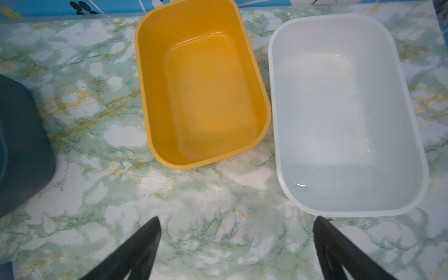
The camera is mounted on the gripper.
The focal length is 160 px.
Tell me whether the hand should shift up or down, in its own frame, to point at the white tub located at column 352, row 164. down
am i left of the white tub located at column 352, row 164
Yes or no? yes
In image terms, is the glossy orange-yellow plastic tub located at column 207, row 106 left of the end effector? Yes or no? yes
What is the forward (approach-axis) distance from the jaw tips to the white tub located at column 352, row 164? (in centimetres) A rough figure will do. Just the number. 13
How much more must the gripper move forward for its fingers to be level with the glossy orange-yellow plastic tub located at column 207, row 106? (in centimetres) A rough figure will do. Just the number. 20
